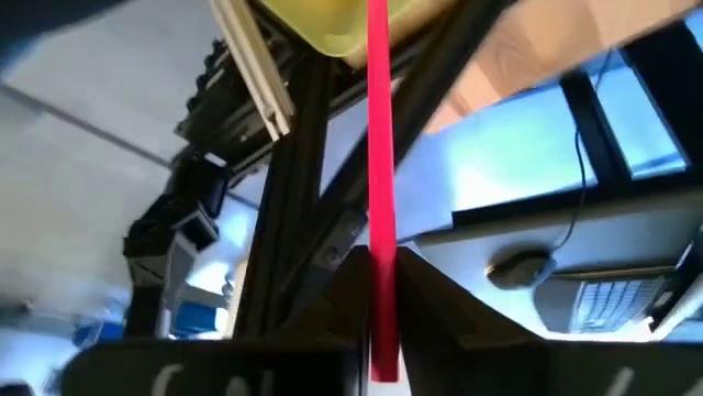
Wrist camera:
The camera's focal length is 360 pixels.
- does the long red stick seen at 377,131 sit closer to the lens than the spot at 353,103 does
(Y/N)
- Y.
